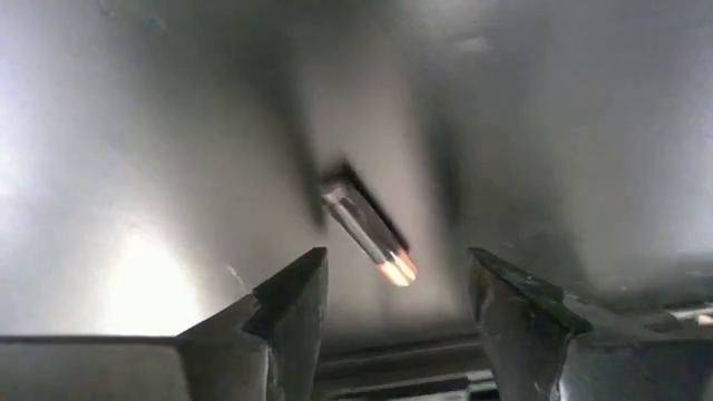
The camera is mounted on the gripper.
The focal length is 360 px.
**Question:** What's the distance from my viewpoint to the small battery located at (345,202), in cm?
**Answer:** 10.8

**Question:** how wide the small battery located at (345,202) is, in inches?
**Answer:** 0.4

